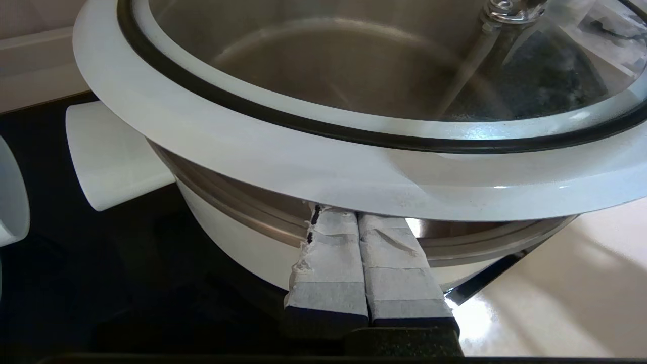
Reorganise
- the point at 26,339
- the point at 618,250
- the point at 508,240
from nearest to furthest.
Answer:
the point at 508,240
the point at 26,339
the point at 618,250

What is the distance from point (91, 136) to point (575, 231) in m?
0.388

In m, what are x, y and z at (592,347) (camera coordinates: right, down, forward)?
(0.201, 0.121, 0.243)

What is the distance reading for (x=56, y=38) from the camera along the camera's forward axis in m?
0.324

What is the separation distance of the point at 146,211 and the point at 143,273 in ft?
0.173

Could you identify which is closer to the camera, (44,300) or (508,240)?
(508,240)

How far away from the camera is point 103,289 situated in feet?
0.750

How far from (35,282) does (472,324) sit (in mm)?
315

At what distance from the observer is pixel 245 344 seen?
0.713 ft

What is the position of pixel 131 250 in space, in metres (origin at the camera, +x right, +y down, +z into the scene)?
(-0.146, 0.048, 0.247)

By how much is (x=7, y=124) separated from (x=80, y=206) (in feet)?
0.424

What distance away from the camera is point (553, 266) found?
279 millimetres

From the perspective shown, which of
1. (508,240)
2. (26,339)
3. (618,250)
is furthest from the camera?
(618,250)

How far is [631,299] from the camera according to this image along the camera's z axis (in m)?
0.268

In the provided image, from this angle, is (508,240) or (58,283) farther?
(58,283)

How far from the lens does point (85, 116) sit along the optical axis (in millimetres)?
190

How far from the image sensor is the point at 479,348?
9.31 inches

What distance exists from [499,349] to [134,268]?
273mm

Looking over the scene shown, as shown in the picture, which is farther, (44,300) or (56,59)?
(56,59)

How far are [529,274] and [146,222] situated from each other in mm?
317

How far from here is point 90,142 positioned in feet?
0.596

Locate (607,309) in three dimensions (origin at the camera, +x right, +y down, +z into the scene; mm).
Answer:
(227, 98, 261)

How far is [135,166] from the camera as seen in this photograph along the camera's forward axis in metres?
0.187
